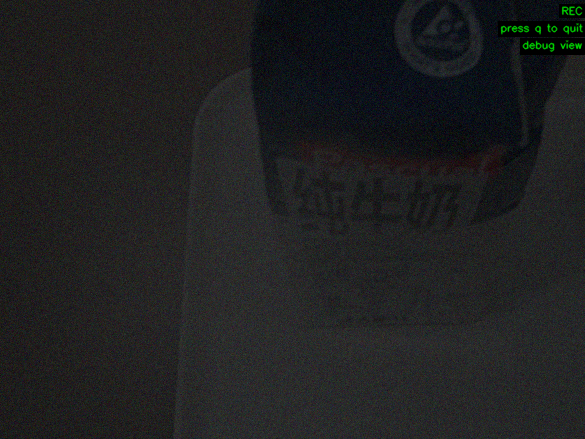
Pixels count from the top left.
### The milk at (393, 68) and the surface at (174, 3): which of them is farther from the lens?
the surface at (174, 3)

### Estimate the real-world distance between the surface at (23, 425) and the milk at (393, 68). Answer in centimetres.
around 23.9 cm

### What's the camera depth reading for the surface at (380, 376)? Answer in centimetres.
around 28.6 cm

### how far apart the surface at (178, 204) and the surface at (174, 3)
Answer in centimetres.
around 12.1 cm

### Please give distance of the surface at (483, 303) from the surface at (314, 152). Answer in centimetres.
around 17.6 cm

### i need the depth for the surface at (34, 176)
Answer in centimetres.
around 35.0 cm

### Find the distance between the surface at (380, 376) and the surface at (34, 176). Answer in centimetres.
around 18.8 cm

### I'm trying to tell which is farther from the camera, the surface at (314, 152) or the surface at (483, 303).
the surface at (483, 303)

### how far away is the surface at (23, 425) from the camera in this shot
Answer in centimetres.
around 30.0 cm

